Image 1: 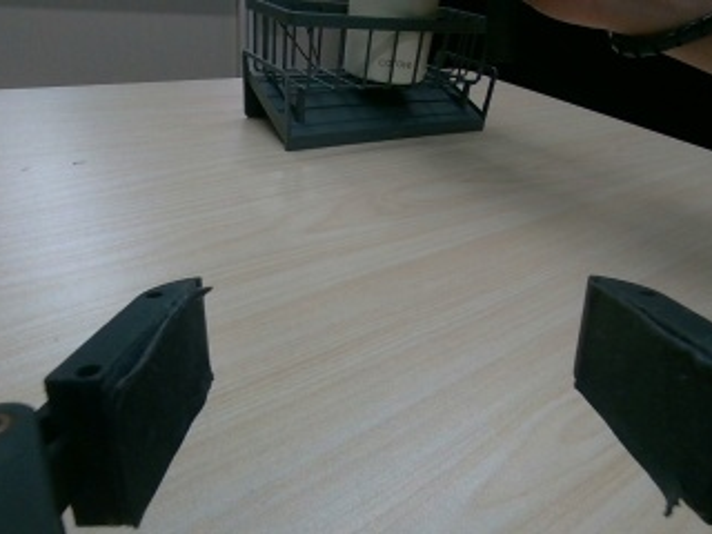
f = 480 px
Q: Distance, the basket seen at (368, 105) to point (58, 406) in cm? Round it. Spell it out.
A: forty-four centimetres
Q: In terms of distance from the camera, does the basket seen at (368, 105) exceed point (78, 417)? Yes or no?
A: yes
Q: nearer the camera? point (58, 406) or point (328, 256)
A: point (58, 406)
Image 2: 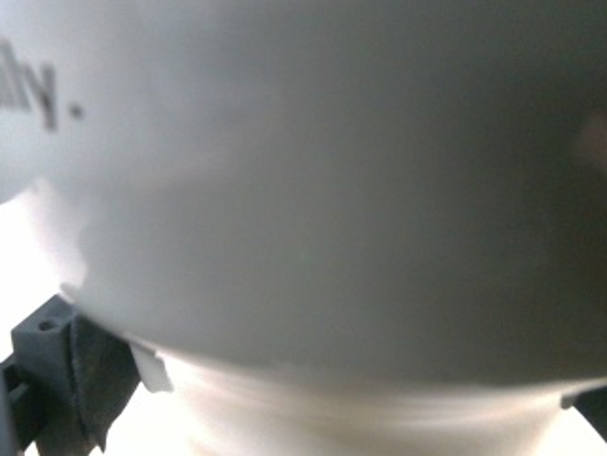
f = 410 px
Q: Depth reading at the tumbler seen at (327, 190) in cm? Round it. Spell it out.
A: four centimetres
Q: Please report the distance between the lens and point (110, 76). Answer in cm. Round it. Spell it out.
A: four centimetres
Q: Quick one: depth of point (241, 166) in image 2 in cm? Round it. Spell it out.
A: four centimetres
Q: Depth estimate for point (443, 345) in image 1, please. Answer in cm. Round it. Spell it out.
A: twenty-three centimetres
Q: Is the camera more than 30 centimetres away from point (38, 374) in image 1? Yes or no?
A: no
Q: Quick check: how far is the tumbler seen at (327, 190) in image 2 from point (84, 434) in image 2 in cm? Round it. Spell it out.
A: six centimetres
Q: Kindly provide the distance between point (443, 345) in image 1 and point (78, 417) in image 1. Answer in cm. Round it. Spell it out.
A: eighteen centimetres
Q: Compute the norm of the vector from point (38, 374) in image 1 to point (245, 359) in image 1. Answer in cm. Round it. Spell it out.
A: eight centimetres
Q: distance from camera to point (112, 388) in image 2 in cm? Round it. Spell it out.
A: eight centimetres
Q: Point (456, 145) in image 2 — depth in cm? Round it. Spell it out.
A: four centimetres
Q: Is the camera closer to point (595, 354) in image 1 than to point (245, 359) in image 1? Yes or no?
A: yes
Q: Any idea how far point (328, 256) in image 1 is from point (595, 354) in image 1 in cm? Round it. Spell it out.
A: nineteen centimetres
